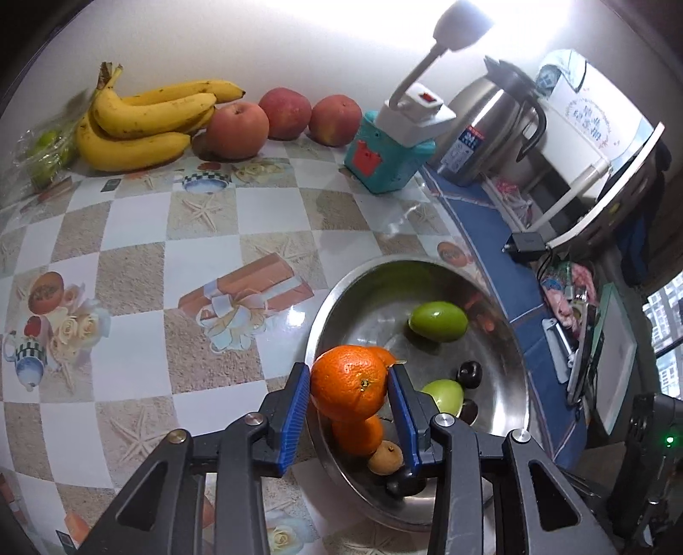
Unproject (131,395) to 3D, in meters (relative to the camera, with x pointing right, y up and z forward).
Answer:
(-0.143, -0.063, 0.122)

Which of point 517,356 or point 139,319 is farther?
point 517,356

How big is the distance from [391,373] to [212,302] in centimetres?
13.7

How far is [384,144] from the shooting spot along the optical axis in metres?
0.25

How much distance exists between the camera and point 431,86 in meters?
0.33

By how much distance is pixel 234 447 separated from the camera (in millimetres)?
63

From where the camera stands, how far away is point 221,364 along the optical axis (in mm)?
159

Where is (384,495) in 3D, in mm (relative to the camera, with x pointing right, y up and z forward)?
(27, -138, 147)

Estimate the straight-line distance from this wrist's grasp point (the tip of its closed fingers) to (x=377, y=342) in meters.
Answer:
0.09

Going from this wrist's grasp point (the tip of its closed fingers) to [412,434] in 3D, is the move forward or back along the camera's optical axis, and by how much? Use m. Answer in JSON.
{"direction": "back", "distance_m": 0.060}

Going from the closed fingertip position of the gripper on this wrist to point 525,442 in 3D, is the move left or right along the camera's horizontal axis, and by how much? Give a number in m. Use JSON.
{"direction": "right", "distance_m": 0.056}

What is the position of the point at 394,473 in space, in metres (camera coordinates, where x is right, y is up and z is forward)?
(0.034, -0.121, 0.154)

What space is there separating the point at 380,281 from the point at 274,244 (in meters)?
0.10

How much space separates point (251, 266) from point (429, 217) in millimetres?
241

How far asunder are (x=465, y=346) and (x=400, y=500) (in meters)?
0.16

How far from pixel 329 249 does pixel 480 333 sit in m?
0.18

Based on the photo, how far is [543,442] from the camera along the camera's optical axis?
0.23 metres

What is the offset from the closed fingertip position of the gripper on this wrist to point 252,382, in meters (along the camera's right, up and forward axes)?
(-0.063, -0.020, 0.032)

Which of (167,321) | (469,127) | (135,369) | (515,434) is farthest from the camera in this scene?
(469,127)

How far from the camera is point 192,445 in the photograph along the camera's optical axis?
0.07 meters

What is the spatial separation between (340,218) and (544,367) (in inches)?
13.88

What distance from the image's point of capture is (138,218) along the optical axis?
171mm

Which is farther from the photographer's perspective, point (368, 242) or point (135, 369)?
point (368, 242)

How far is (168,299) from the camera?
0.528ft

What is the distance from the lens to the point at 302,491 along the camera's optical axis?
139 mm

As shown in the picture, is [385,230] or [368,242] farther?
[385,230]

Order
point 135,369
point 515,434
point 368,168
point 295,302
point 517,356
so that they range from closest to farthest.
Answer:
point 515,434 < point 135,369 < point 295,302 < point 517,356 < point 368,168
